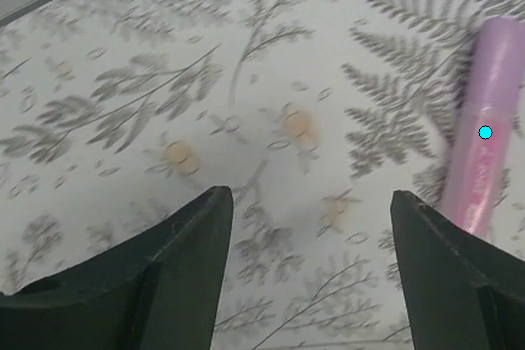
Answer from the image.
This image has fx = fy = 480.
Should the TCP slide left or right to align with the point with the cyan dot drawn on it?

right

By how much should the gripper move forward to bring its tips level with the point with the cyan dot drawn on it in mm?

57

